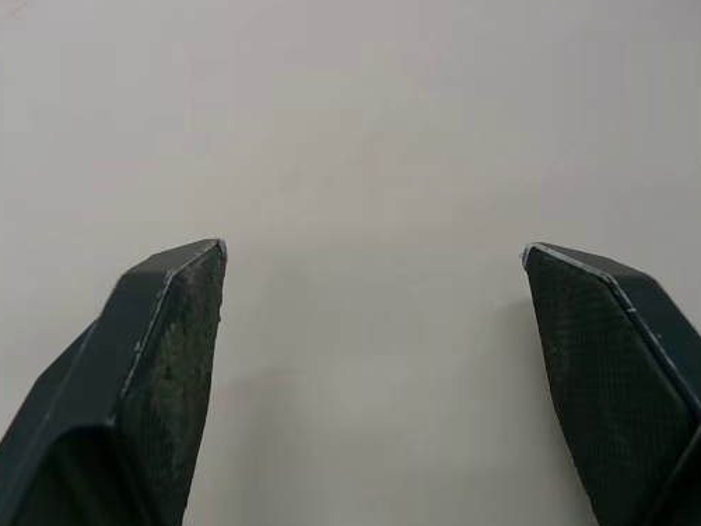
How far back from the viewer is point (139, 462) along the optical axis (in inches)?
2.32

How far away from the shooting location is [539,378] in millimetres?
101

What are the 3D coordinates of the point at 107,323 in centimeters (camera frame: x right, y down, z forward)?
(-2.9, 0.7, 6.5)

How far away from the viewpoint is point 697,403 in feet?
0.181

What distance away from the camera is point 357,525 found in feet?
0.316

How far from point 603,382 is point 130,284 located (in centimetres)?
6.3

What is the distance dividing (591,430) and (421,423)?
0.038 metres

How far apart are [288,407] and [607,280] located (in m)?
0.070

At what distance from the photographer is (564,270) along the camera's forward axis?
3.27 inches

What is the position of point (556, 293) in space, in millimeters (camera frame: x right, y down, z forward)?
(33, 5, 87)

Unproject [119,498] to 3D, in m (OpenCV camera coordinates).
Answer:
(-0.026, 0.026, 0.060)

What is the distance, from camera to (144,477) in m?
0.060

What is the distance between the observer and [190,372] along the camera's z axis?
7.6 centimetres

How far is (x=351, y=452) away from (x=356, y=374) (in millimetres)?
17

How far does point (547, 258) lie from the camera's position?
9.0cm

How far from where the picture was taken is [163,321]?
0.066 m

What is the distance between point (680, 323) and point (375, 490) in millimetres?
61

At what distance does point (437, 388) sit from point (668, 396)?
2.14 inches
